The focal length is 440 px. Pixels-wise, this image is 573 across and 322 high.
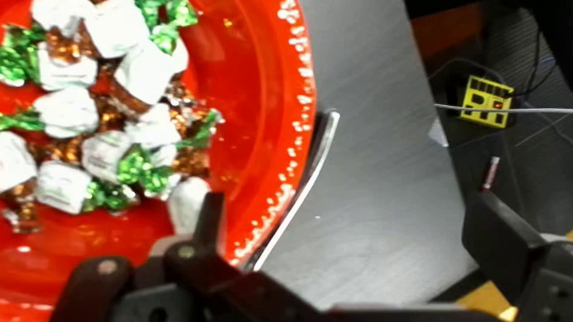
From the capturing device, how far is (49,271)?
0.552 ft

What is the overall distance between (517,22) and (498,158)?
0.431 metres

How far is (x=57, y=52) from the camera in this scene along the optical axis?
0.170 metres

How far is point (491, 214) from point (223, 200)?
0.086 m

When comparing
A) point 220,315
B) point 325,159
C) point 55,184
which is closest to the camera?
point 220,315

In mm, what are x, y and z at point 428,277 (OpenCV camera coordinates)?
(95, 78, 304)

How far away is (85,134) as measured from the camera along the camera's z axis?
0.604 feet

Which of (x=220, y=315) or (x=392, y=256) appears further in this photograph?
(x=392, y=256)

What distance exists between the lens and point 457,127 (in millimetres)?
1405

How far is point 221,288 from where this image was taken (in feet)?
0.305

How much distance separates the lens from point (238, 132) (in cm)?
20.1

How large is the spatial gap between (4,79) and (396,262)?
239 mm

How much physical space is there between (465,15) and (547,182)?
2.302ft

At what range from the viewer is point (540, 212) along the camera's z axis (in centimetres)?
163.7

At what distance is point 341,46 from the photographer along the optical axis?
0.819ft

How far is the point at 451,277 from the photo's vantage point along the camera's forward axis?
31.3 cm

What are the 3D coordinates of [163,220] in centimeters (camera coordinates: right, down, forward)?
(-5.6, 2.7, 19.8)

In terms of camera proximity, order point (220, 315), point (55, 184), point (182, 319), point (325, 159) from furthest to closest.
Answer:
point (325, 159), point (55, 184), point (182, 319), point (220, 315)

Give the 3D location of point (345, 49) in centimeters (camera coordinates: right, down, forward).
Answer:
(3.3, -6.3, 25.1)

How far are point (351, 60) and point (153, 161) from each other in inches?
4.99

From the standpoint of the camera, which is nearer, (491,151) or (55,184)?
(55,184)

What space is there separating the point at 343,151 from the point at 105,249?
14.0cm

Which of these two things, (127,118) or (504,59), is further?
(504,59)
